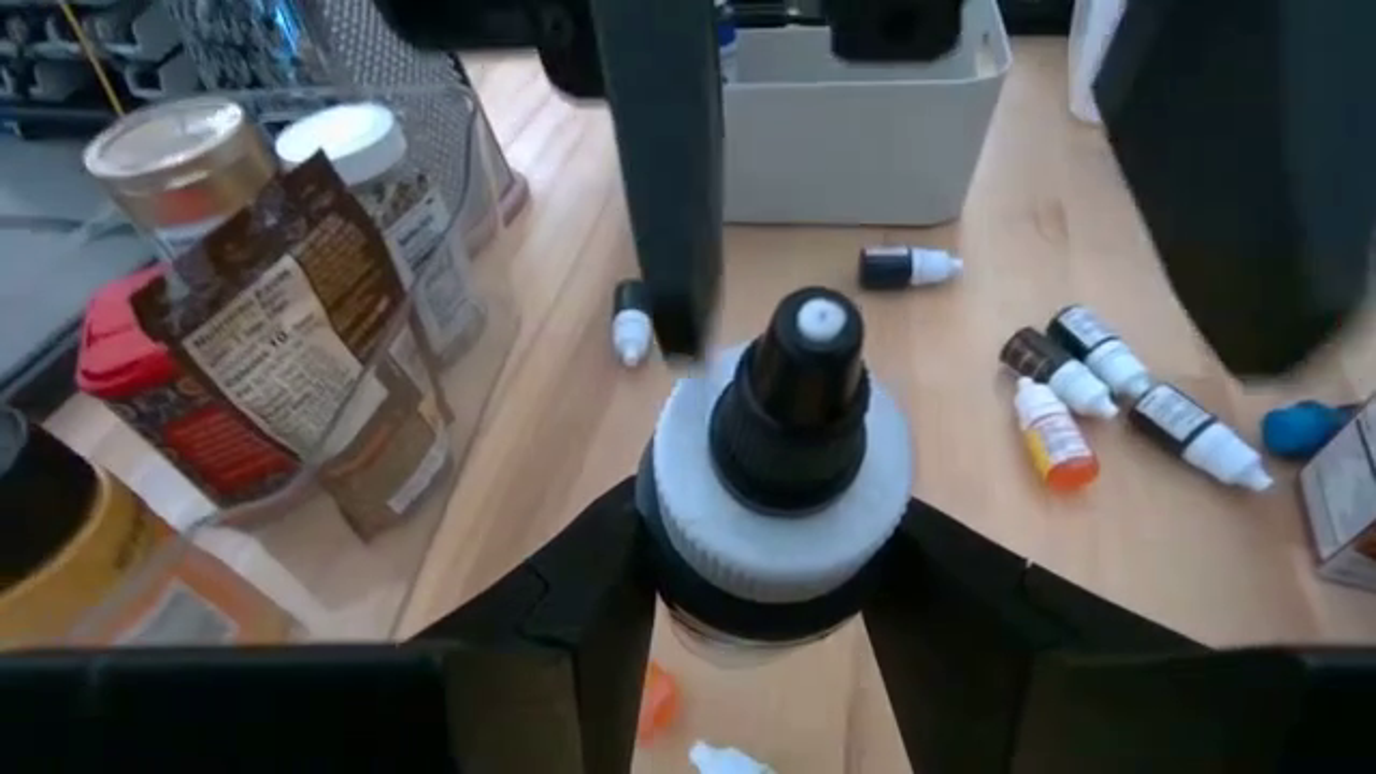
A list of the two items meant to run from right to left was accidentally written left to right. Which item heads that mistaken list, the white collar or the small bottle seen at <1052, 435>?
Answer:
the white collar
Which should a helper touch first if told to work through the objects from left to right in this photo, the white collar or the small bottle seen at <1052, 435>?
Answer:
the white collar
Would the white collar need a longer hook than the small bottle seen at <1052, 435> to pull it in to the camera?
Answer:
no
